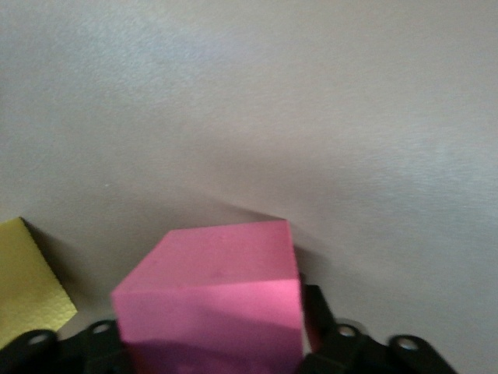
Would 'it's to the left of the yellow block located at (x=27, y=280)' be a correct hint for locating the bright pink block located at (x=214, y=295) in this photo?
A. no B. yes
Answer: A
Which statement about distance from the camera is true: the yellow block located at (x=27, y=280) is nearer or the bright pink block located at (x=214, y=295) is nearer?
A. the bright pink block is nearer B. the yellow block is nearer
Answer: A
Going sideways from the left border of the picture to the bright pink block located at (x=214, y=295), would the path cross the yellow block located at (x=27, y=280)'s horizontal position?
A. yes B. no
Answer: A
